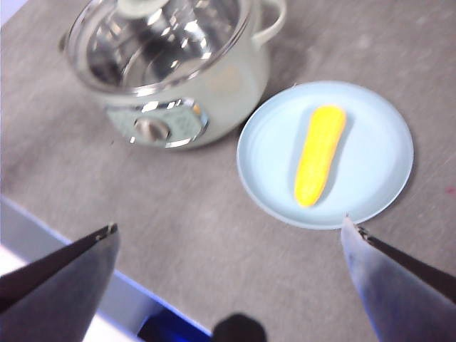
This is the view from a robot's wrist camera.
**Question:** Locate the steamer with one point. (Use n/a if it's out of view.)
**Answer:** [178, 64]

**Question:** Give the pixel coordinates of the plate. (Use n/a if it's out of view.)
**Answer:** [377, 127]

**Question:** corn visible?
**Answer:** Yes.

